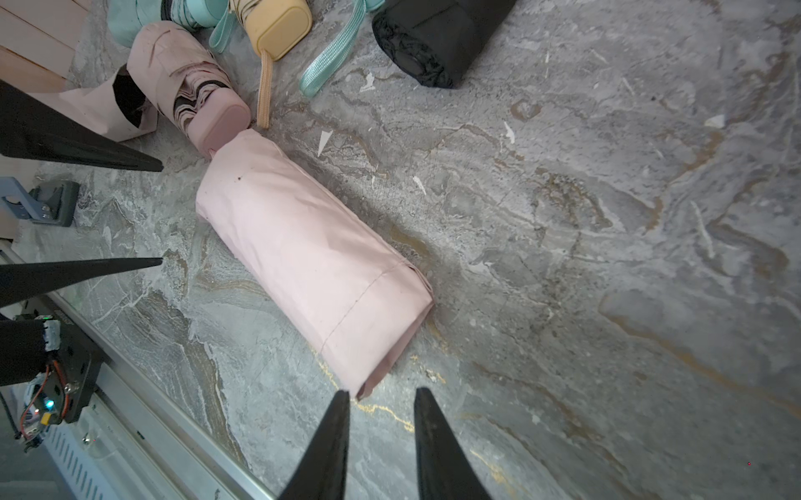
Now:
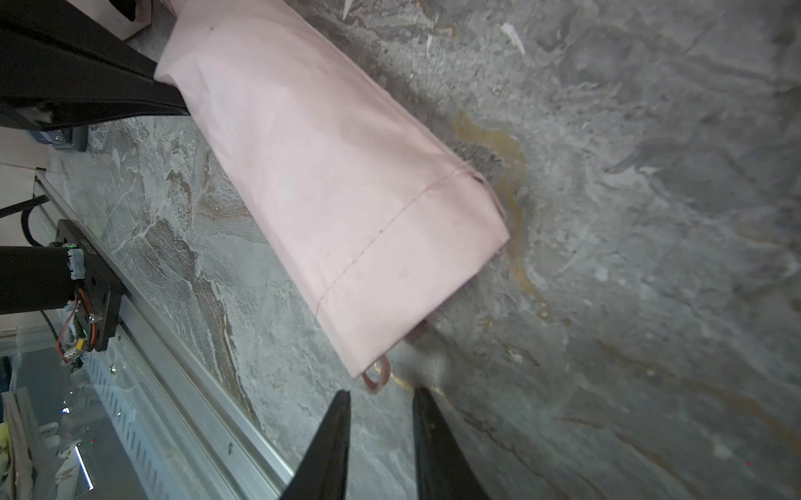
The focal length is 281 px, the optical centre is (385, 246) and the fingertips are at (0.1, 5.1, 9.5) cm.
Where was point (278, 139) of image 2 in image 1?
[287, 248]
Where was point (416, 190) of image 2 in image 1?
[376, 274]
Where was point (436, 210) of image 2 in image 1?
[388, 285]
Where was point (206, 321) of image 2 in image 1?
[198, 378]
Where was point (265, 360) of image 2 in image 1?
[253, 406]
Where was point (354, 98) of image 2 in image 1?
[335, 222]
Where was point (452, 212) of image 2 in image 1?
[398, 286]
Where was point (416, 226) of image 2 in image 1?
[378, 295]
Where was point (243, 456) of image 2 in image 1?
[228, 498]
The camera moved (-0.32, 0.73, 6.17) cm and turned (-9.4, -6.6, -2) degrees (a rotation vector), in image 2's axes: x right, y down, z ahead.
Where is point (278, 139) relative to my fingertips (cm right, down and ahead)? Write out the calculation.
Same point in image 1: (287, 248)
Lens distortion: small, but non-square pixels can throw off triangulation
Depth ~ 10.3 cm
Right of the camera ~ -3.9 cm
Down from the camera ~ -3.7 cm
Offset = (right, down, depth) - fingertips = (-3.9, -3.7, 10.3) - (0.1, 5.1, 9.5) = (-4.0, -8.8, 0.8) cm
Is that point where the fingertips would close? no
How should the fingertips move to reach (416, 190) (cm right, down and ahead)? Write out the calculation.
Same point in image 1: (376, 274)
Lens distortion: small, but non-square pixels can throw off triangulation
Depth ~ 8.1 cm
Right of the camera = (x - centre x) * depth / focal length = (416 - 385) * 8.1 / 281 = 0.9 cm
Down from the camera = (y - centre y) * depth / focal length = (190 - 246) * 8.1 / 281 = -1.6 cm
Offset = (right, down, depth) - fingertips = (0.9, -1.6, 8.1) - (0.1, 5.1, 9.5) = (0.8, -6.7, -1.4) cm
Is that point where the fingertips would close? no
